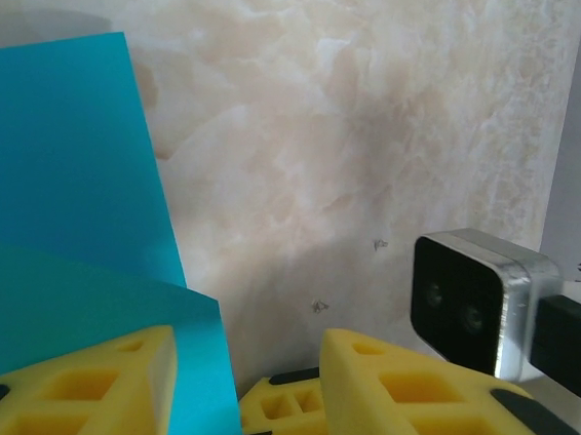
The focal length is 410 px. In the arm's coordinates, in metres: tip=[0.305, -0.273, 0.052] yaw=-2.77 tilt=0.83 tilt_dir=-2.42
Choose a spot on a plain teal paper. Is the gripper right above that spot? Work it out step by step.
Plain teal paper: at (7, 308)
Going straight down, the gripper lands at: (219, 330)
Error right in the image ≈ -0.044 m
Error up in the image ≈ 0.018 m
Image right, in the arm's axes = (cos(yaw), sin(yaw)) = (cos(-2.77), sin(-2.77)) = (-0.932, -0.363)
Image up, in the arm's axes = (-sin(yaw), cos(yaw)) = (0.363, -0.932)
Move = error right × image right + error up × image up = -0.044 × (-0.932, -0.363) + 0.018 × (0.363, -0.932) = (0.048, -0.001) m
Goal = tip + move = (0.305, -0.273) + (0.048, -0.001) = (0.353, -0.274) m
Length of the move = √(0.048² + (-0.001)²) = 0.048 m
Lined up (within 0.02 m)? 0.048 ≥ 0.02, so no
